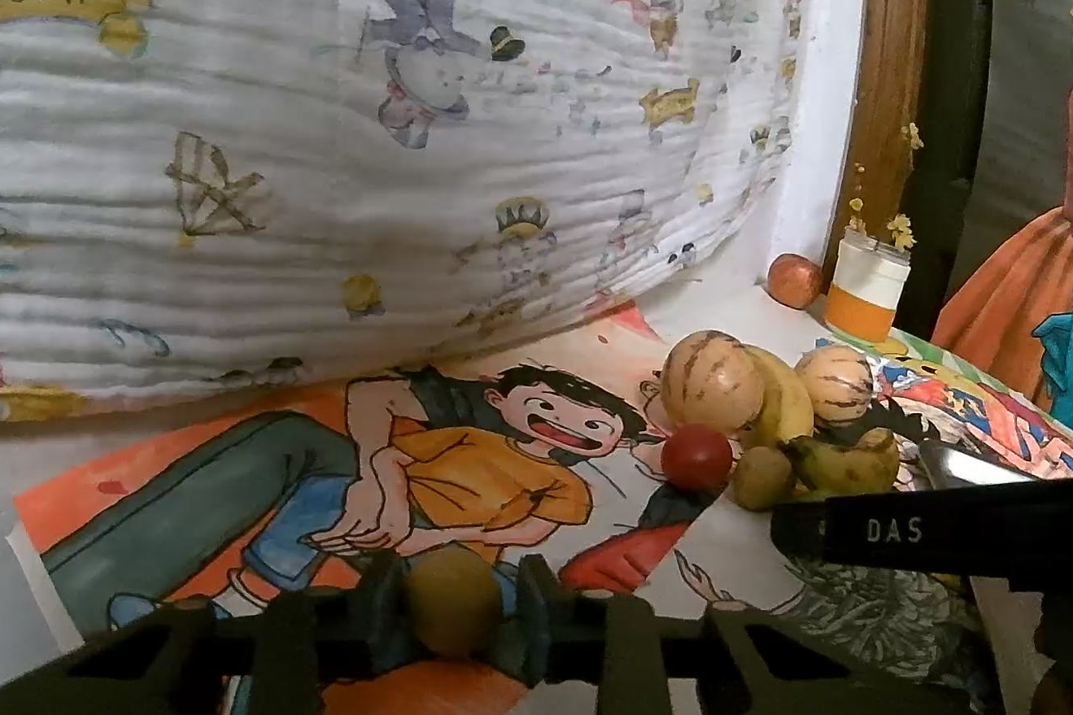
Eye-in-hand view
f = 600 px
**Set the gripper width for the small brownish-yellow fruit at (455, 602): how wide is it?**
about 22 millimetres

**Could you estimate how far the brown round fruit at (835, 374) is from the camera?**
about 291 millimetres

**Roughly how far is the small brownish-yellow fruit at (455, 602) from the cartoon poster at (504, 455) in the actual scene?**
about 105 millimetres

